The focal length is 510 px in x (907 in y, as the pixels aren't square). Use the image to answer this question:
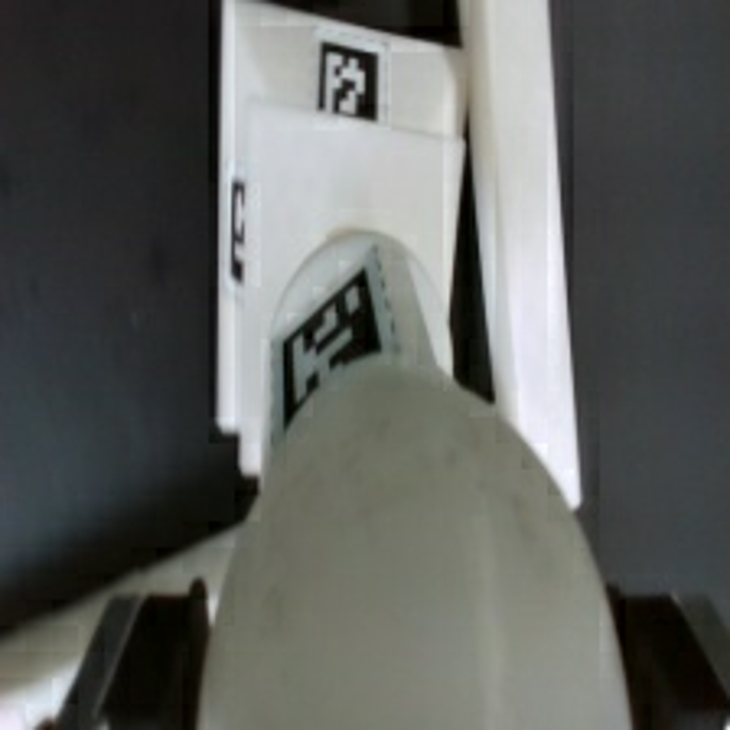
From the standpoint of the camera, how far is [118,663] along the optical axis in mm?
81

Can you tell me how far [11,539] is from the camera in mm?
199

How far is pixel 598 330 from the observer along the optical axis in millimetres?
212

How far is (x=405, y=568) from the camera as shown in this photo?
0.065 metres

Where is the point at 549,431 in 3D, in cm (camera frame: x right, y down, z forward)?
(6.4, 1.5, 18.4)

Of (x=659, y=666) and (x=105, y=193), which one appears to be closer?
(x=659, y=666)

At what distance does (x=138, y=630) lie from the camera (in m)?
0.085

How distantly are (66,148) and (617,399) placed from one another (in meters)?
0.219

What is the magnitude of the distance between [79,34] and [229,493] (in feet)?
0.348

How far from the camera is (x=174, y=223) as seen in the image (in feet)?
0.616

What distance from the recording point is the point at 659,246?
0.687 feet

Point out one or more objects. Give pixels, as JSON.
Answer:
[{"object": "bulb", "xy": [425, 539]}]

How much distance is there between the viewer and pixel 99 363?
0.632 feet

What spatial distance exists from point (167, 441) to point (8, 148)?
7.9 centimetres

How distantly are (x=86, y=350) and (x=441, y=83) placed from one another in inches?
5.52

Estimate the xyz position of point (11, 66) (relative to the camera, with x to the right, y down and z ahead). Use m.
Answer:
(-0.122, -0.056, 0.175)

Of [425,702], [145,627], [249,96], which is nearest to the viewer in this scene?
[425,702]

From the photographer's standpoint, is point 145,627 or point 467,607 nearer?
point 467,607
